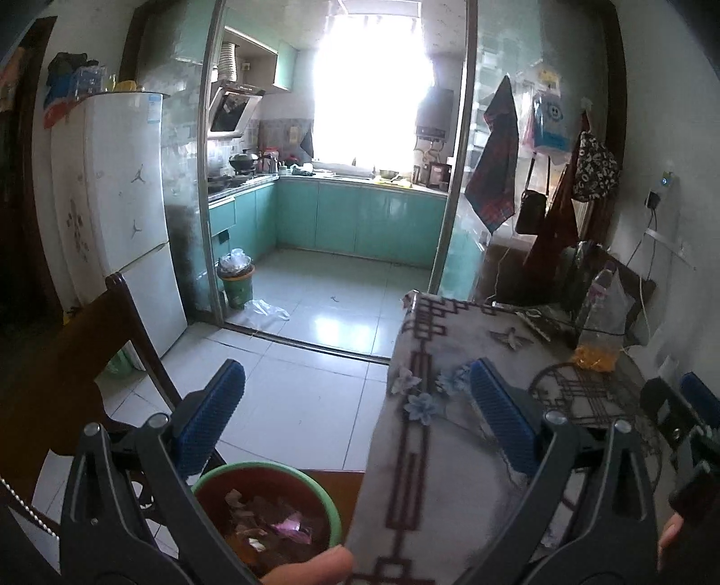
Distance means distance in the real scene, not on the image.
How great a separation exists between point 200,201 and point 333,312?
1.15 metres

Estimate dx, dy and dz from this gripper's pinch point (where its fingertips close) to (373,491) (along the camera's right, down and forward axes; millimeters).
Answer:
(20, 243, 160)

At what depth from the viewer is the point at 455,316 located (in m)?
0.67

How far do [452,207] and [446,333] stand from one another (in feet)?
2.21

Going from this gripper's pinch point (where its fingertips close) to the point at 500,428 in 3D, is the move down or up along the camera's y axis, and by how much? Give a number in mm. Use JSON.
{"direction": "down", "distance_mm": 18}

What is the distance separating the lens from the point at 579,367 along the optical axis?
0.50 metres

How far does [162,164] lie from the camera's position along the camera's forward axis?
1237 mm

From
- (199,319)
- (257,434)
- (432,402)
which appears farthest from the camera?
(199,319)

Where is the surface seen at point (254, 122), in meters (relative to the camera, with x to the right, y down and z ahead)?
(-1.214, -1.871, 2.682)

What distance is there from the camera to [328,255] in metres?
2.81

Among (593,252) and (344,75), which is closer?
(593,252)

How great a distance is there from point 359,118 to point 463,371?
9.431ft

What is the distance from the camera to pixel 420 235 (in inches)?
101.98

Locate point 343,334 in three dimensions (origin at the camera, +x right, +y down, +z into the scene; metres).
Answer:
(-0.097, 0.326, 1.729)

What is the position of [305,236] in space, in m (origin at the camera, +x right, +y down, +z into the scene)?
(-0.553, -0.470, 2.802)

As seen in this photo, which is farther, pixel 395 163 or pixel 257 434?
pixel 395 163

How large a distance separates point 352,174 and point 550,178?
2.14m

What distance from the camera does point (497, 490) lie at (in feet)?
0.90

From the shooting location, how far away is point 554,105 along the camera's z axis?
28.02 inches

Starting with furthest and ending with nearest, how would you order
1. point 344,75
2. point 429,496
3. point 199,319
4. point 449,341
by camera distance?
point 344,75
point 199,319
point 449,341
point 429,496

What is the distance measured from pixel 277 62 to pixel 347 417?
309.6cm

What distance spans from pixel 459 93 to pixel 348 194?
1586 millimetres

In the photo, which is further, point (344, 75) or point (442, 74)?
point (344, 75)

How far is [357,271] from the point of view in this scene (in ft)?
8.33

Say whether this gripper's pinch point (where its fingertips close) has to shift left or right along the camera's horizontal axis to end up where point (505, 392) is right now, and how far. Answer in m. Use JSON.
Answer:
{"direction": "right", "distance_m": 0.053}

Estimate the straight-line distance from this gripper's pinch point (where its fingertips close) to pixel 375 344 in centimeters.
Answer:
158.1

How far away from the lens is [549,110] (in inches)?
28.46
